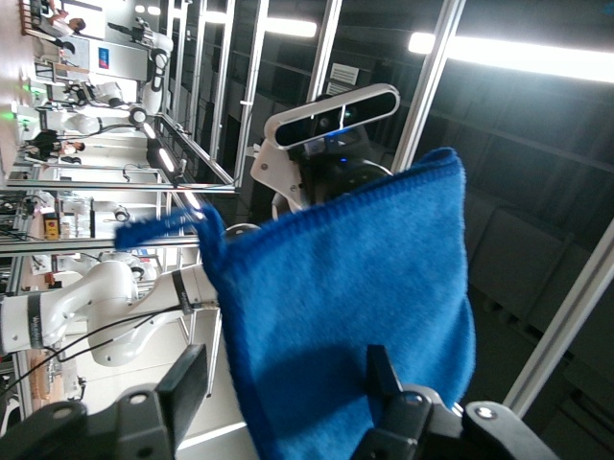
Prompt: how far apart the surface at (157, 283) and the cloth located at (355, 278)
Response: Somewhere around 76.8 centimeters.

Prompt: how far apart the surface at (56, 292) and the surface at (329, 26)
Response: Somewhere around 128.5 centimeters.

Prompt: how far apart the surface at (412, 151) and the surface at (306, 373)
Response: Somewhere around 104.8 centimeters.

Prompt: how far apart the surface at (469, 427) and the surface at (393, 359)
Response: Somewhere around 5.9 centimeters.

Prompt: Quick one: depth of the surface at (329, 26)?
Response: It's about 142.5 centimeters away.

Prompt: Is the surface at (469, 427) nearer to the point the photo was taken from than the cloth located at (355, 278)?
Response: Yep

